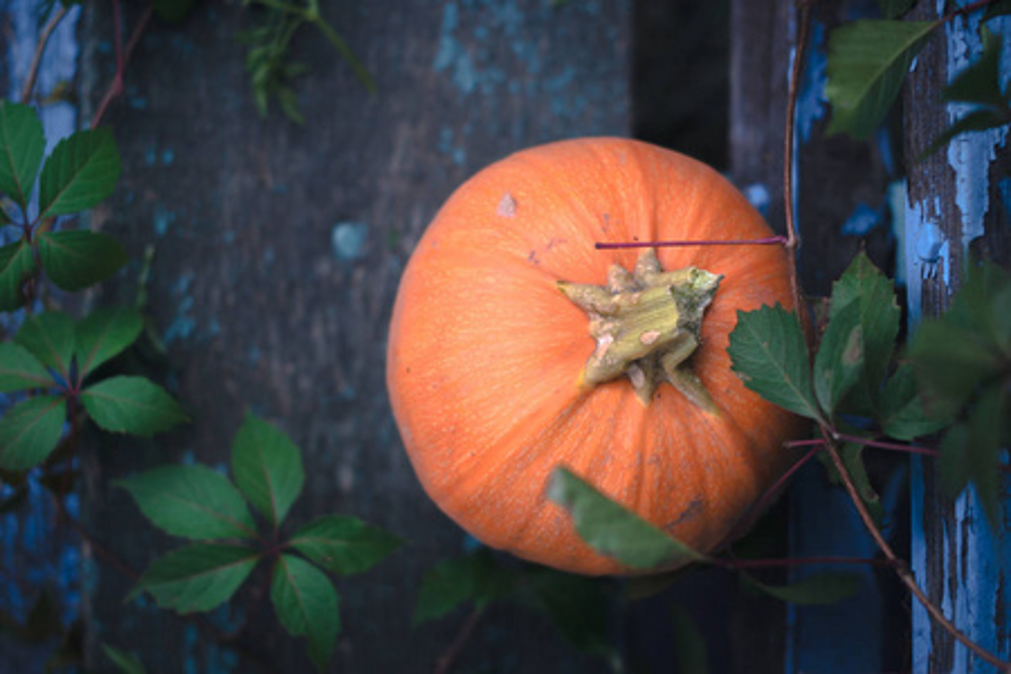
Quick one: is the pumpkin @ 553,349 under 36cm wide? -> yes
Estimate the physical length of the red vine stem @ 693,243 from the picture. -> 8.6cm
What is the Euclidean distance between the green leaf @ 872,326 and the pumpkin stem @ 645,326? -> 9.4cm
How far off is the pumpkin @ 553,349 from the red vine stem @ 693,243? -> 8.0cm
